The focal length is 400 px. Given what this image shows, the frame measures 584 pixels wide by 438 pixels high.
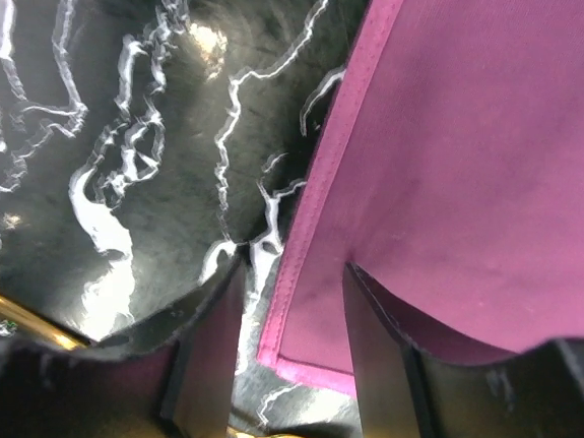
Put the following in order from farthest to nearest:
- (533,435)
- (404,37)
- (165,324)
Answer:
(404,37) > (165,324) > (533,435)

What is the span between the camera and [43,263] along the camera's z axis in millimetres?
162

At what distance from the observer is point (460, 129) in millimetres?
125

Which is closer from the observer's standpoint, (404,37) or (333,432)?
(404,37)

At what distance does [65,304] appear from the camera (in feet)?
0.560

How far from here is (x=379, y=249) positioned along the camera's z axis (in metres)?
0.148

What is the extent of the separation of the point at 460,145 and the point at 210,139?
0.269 ft

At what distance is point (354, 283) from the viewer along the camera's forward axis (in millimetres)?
126

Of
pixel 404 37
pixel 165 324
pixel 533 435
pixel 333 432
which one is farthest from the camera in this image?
pixel 333 432

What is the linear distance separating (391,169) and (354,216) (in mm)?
21

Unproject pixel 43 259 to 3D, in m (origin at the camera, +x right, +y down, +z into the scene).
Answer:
(-0.101, 0.016, 0.161)

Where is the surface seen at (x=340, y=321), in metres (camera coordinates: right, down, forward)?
(0.020, 0.042, 0.164)

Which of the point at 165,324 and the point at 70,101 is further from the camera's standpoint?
the point at 70,101

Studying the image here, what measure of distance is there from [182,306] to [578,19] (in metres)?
0.133

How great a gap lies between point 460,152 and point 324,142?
44 millimetres

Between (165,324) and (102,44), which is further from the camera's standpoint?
(102,44)

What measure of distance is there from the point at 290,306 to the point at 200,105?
0.085m

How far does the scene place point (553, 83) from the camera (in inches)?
4.59

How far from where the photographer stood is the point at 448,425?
56 millimetres

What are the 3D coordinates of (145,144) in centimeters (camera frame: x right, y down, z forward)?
(-5.0, -2.5, 13.6)

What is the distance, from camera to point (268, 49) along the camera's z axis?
0.120 meters

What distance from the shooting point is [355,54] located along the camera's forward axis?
0.118m

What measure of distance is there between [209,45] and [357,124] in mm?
51
